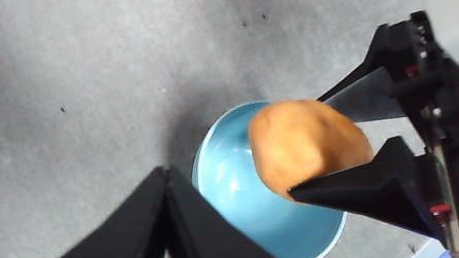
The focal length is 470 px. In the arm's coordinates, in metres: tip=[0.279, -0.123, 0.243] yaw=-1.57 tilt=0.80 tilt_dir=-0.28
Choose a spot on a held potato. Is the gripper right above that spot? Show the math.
Held potato: pixel (306, 143)
Spot straight below the gripper: (76, 254)
Gap right in the picture ≈ 0.114 m
Gap up in the picture ≈ 0.054 m
Picture right, in the arm's axes = (cos(yaw), sin(yaw)) = (cos(-1.57), sin(-1.57)) = (0.001, -1.000)
Picture up, in the arm's axes = (-sin(yaw), cos(yaw)) = (1.000, 0.001)
Move = gap right × picture right + gap up × picture up = 0.114 × (0.001, -1.000) + 0.054 × (1.000, 0.001) = (0.054, -0.114) m
New position = tip + move = (0.279, -0.123) + (0.054, -0.114) = (0.333, -0.237) m
Distance to move = √(0.054² + (-0.114)²) = 0.126 m
Lined up (within 0.02 m)? 0.126 ≥ 0.02, so no
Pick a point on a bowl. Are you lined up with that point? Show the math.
Bowl: pixel (239, 191)
Spot straight below the gripper: (76, 254)
Gap right in the picture ≈ 0.129 m
Gap up in the picture ≈ 0.049 m
Picture right, in the arm's axes = (cos(yaw), sin(yaw)) = (cos(-1.57), sin(-1.57)) = (0.001, -1.000)
Picture up, in the arm's axes = (-sin(yaw), cos(yaw)) = (1.000, 0.001)
Move = gap right × picture right + gap up × picture up = 0.129 × (0.001, -1.000) + 0.049 × (1.000, 0.001) = (0.049, -0.129) m
New position = tip + move = (0.279, -0.123) + (0.049, -0.129) = (0.328, -0.252) m
Distance to move = √(0.049² + (-0.129)²) = 0.138 m
Lined up (within 0.02 m)? 0.138 ≥ 0.02, so no
